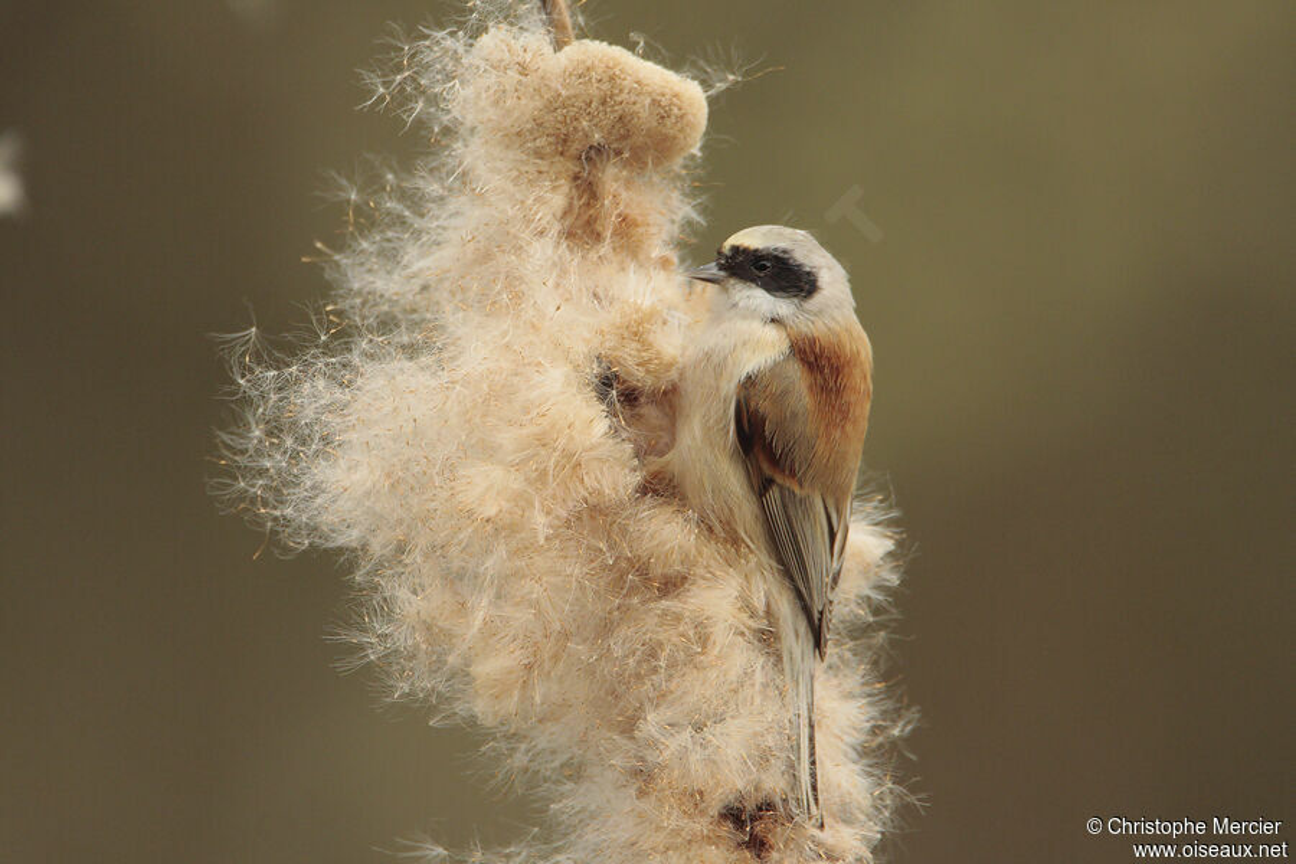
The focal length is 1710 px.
How far away does the bird at pixel (x=778, y=441) sit from the point where this was shot?
The bird at pixel (x=778, y=441) lies at roughly 290 millimeters from the camera.
how wide the bird at pixel (x=778, y=441) is?
To grasp the bird at pixel (x=778, y=441), the gripper must open about 34 millimeters.
wondering how long the bird at pixel (x=778, y=441) is
From one end to the other, the bird at pixel (x=778, y=441) is roughly 102 millimeters.
